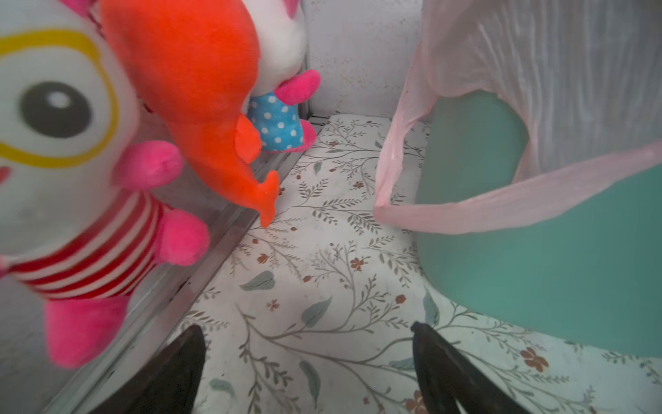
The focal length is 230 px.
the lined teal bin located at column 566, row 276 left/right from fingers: right by 15cm
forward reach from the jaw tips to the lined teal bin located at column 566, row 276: 4cm
